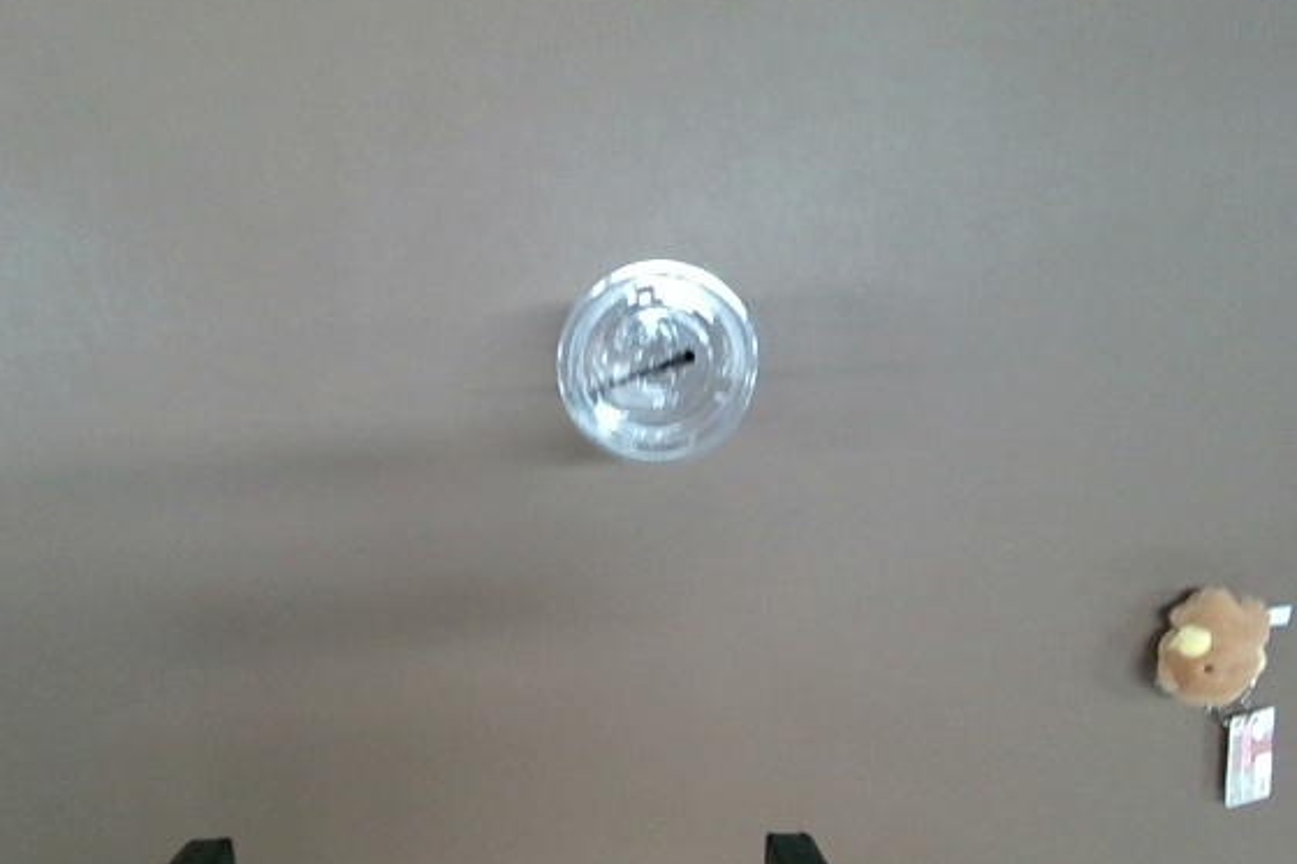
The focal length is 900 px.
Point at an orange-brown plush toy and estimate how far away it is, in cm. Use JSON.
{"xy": [1212, 649], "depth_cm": 57.7}
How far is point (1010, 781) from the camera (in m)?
0.631
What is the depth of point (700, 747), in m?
0.632
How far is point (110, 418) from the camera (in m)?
0.595
